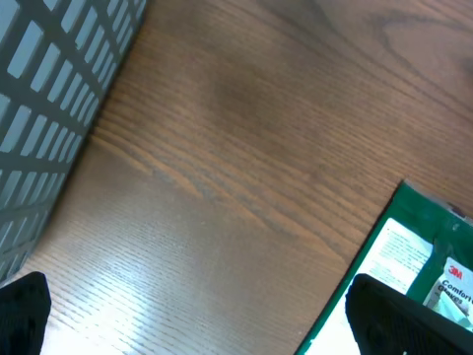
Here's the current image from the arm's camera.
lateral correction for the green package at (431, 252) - Right
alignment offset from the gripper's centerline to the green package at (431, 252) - 0.24 meters right and 0.14 meters down
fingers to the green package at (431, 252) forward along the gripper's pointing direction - 0.19 meters
